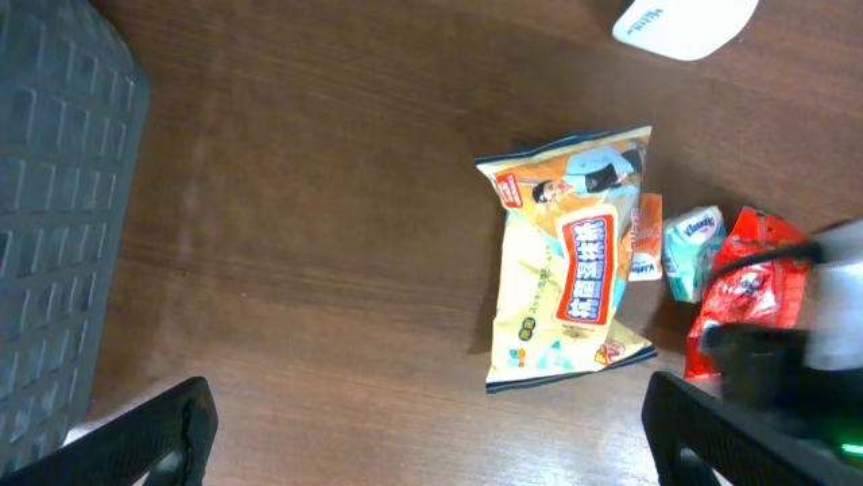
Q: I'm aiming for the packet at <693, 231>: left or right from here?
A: right
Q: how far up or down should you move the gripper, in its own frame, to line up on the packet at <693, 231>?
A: 8.3 centimeters down
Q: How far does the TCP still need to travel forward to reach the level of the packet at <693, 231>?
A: 27.1 centimeters
